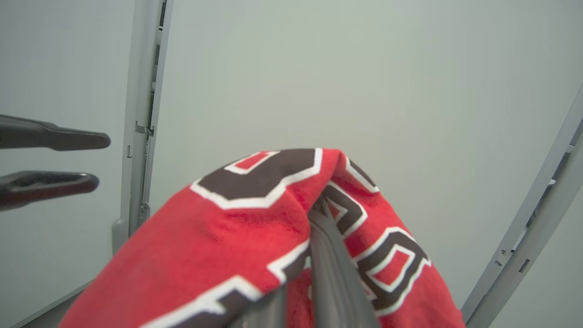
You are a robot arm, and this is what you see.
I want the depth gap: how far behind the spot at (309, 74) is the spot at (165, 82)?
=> 12 cm
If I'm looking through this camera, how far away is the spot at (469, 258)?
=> 51 cm
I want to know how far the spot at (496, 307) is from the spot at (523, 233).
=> 19 cm
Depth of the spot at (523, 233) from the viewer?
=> 48 cm
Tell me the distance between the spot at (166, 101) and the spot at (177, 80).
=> 7 cm
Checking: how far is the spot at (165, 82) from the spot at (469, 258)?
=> 92 cm
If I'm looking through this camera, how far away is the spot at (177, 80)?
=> 62 cm
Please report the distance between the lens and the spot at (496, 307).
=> 50 cm
